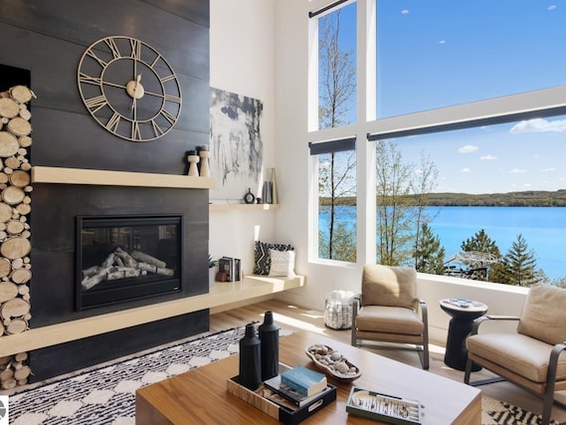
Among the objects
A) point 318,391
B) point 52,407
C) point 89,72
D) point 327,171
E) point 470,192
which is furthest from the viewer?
point 327,171

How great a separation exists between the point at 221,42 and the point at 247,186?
1899mm

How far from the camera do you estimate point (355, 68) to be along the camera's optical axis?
4.68 meters

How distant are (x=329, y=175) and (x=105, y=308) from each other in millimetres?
3063

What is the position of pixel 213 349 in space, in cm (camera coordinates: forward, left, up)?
(346, 65, -129)

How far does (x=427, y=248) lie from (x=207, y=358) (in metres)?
2.61

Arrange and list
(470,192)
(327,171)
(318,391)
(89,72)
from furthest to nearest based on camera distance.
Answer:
(327,171)
(470,192)
(89,72)
(318,391)

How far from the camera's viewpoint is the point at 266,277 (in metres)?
4.92

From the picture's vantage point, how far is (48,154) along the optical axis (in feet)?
9.65

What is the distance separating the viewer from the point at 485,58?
12.0ft

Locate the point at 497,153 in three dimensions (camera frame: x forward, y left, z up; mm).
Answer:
(3576, -2134, 582)

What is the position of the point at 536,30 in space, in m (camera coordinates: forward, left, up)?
(3.36, -2.38, 1.70)

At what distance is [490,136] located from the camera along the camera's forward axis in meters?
3.60

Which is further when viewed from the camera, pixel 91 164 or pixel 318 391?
pixel 91 164

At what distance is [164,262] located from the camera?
12.2 feet

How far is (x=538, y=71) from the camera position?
10.9 ft

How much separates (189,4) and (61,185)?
226cm

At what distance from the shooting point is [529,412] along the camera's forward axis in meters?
2.43

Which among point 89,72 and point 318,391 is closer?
point 318,391

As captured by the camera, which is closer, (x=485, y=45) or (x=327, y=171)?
(x=485, y=45)

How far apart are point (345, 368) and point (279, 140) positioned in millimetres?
3901

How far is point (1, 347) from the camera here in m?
2.65

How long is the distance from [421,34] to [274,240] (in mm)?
3260
